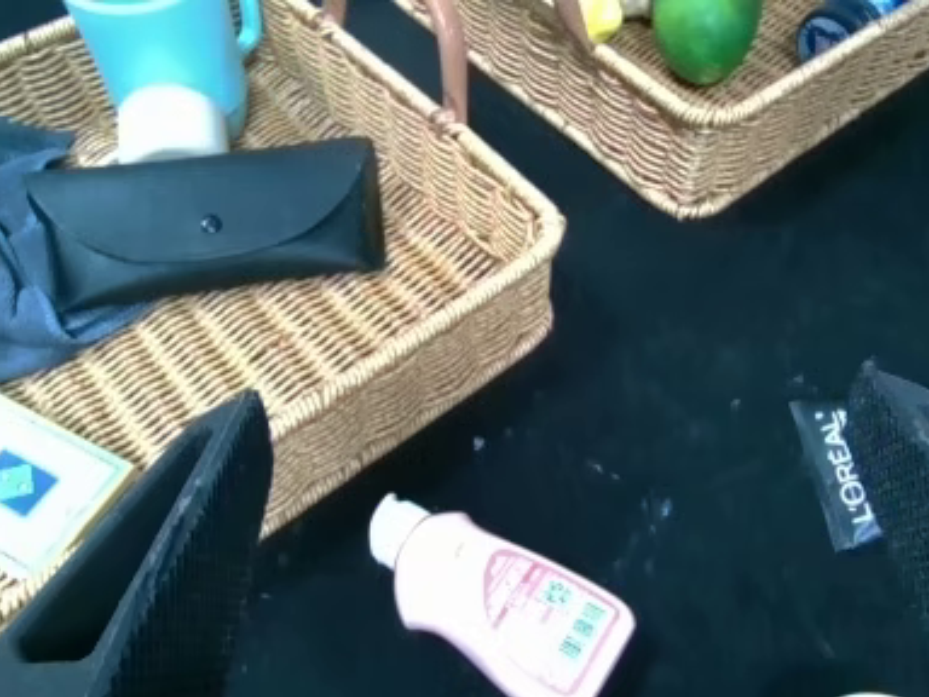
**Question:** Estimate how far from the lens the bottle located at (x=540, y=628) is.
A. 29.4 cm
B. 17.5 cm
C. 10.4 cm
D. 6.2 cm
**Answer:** A.

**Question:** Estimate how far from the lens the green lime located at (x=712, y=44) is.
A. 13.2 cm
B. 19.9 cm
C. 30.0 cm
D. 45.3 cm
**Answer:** D.

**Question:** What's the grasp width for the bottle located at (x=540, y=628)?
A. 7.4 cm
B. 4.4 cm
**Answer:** B.

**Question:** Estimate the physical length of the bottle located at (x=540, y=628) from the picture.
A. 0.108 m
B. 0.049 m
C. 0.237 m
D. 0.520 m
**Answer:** A.

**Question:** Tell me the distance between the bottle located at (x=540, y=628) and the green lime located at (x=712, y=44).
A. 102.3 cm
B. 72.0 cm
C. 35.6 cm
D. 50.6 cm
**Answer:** C.

